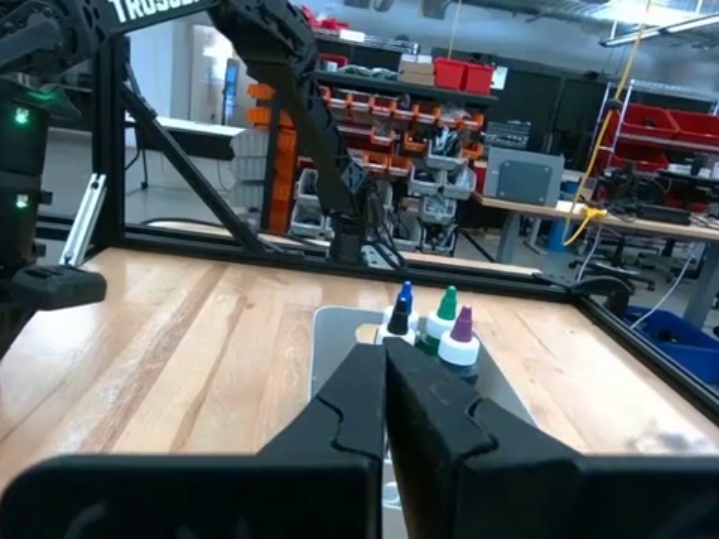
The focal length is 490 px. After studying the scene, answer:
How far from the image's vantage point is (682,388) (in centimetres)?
54.8

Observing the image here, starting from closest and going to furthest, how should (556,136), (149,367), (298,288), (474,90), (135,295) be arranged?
(149,367) → (135,295) → (298,288) → (474,90) → (556,136)

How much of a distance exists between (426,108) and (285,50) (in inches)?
73.64

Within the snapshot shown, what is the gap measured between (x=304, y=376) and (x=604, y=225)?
89.98 inches

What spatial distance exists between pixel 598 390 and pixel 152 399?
0.45 m

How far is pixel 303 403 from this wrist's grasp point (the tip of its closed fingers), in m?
0.33

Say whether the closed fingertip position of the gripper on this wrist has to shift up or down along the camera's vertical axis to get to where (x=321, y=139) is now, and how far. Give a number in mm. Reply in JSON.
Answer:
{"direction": "up", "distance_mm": 181}

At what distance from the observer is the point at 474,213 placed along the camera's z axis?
2581 millimetres

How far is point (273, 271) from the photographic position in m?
0.72

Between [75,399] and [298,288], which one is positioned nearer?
[75,399]

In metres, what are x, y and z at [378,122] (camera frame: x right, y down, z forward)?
(0.084, -0.691, 2.276)

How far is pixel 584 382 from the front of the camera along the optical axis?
532mm

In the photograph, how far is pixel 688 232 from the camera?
8.054 ft

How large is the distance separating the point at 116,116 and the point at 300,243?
346 mm

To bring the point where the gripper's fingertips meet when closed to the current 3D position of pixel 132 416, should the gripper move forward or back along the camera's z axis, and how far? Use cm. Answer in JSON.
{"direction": "forward", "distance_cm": 25.1}

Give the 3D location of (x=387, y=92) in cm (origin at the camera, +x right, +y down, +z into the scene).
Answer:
(12.5, -82.4, 225.6)

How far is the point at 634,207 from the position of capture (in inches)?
103.32

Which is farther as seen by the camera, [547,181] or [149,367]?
[547,181]

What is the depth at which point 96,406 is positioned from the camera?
364 mm

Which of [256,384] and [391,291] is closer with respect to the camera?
[256,384]

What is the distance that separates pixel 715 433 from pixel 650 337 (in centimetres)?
247.5

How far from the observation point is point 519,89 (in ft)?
13.79

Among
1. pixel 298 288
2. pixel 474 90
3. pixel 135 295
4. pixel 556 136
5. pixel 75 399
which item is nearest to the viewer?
pixel 75 399

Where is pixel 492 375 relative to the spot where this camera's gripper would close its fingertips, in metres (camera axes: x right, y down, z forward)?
(0.091, 0.057, 0.245)

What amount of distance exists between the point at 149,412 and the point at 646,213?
2.83m

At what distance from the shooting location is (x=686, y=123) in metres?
3.47

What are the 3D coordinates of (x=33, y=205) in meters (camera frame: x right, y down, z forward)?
(-0.233, -0.045, 0.331)
